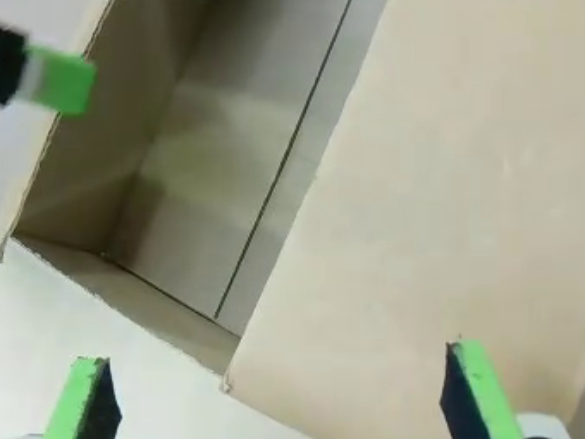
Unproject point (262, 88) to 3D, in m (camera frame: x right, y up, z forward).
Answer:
(-0.021, 0.091, 0.428)

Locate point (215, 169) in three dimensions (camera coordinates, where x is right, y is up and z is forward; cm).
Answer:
(-5.3, 3.5, 43.3)

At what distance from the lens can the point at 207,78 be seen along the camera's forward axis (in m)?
0.45

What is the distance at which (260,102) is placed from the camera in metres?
0.43

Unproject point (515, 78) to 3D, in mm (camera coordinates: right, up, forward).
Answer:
(84, 52, 218)

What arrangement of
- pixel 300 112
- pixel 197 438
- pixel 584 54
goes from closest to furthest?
pixel 584 54 < pixel 197 438 < pixel 300 112

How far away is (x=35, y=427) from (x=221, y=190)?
0.656 ft

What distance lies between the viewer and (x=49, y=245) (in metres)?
0.42

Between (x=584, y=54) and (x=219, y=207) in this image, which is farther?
(x=219, y=207)

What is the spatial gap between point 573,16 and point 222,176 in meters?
0.27

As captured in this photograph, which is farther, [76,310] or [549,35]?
[76,310]

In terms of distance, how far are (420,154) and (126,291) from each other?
0.23 metres

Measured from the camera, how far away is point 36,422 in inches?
13.26

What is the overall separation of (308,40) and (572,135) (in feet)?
0.80

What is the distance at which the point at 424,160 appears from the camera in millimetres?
223

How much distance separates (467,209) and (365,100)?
5.5 centimetres

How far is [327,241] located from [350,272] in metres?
0.01

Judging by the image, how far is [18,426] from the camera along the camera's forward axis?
1.131 feet

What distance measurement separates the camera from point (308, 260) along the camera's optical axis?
0.749 ft

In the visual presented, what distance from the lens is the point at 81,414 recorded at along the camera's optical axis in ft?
0.39

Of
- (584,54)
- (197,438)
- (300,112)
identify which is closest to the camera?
(584,54)

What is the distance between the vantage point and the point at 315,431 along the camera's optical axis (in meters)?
0.22
